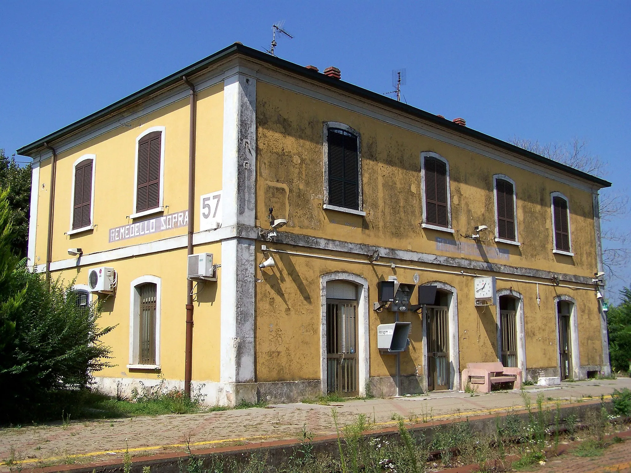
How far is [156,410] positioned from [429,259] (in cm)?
747

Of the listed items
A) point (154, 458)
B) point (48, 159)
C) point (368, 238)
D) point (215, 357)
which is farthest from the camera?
point (48, 159)

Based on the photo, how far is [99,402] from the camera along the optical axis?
11.4m

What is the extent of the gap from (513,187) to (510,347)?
449 cm

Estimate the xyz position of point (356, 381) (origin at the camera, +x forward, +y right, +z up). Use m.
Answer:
(13.27, 0.84, -3.00)

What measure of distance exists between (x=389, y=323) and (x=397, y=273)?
121 cm

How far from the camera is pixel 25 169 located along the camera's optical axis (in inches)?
888

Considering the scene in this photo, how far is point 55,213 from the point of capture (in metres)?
16.8

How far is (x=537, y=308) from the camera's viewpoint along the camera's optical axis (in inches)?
724

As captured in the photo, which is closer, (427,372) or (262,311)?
(262,311)

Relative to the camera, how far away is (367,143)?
46.8 feet

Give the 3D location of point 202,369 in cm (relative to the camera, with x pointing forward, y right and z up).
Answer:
(1174, -206, -244)

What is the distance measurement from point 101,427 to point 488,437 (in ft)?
16.8

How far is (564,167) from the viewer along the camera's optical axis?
19922 mm

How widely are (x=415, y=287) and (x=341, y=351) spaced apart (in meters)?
2.70

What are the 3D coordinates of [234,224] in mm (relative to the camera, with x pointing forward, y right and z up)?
(11570, -1457, 219)

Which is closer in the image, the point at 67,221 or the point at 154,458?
the point at 154,458

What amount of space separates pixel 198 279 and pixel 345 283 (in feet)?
10.5

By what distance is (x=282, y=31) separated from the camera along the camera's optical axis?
1562 centimetres

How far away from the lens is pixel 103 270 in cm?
1416

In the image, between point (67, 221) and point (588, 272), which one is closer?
point (67, 221)

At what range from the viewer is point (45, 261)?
55.1 ft

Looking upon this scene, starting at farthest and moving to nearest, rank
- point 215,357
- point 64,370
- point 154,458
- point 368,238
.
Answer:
point 368,238
point 215,357
point 64,370
point 154,458
